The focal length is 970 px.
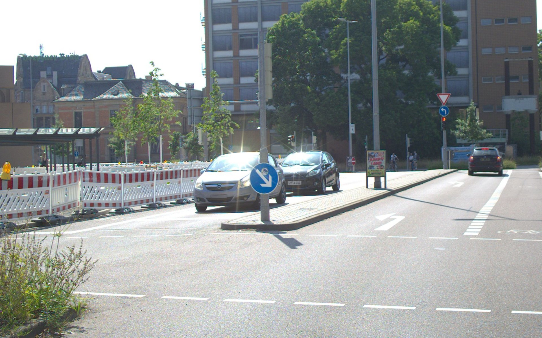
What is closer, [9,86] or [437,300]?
[437,300]

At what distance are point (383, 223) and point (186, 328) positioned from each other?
11441 millimetres

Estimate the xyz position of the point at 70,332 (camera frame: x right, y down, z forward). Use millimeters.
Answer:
(-1620, 1354, 7901)

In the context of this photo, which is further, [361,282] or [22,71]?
[22,71]

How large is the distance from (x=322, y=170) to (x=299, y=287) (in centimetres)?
2077

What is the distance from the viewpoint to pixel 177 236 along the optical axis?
56.4ft

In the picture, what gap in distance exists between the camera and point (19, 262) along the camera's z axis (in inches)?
330

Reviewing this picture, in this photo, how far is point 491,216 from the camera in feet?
69.4

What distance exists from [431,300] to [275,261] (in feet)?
12.1

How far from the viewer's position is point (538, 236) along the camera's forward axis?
16691 mm

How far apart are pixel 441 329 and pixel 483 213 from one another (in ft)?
46.8

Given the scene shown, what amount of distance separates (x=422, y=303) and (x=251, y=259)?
410 cm

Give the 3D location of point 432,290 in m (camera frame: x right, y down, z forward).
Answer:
(1.77, 1.35, 10.52)

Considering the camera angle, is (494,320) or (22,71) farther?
(22,71)

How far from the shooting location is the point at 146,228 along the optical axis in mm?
19715

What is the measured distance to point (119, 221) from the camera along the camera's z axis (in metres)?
21.7

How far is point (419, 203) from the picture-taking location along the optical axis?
25863 millimetres

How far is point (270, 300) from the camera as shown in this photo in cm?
973

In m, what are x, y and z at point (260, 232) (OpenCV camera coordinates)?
(-0.16, 1.20, 17.35)

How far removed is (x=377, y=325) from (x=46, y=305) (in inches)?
113

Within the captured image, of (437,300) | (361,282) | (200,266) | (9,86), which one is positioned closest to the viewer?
(437,300)

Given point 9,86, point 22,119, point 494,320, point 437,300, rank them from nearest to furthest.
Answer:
point 494,320, point 437,300, point 22,119, point 9,86

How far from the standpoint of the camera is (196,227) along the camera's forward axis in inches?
766
